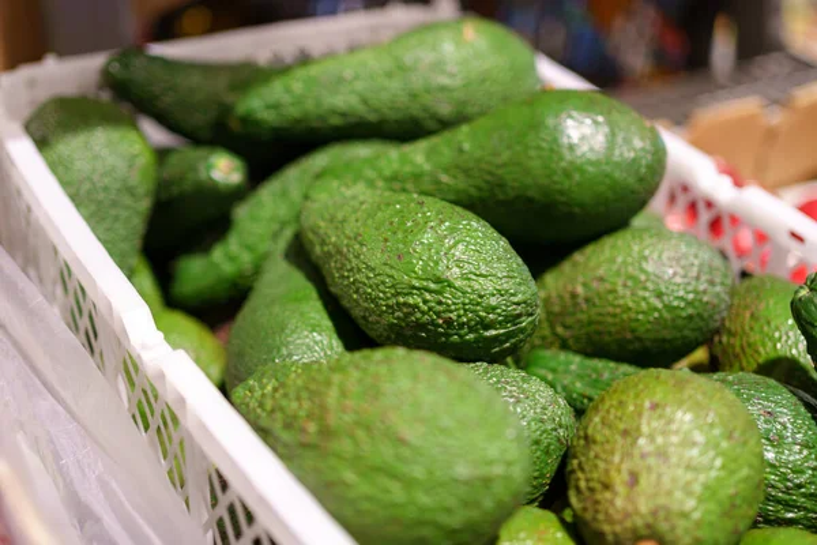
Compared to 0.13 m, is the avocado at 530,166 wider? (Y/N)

N

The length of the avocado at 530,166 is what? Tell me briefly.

Best guess, 0.145 m.

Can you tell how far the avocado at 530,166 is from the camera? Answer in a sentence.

I'd say 0.496 m.

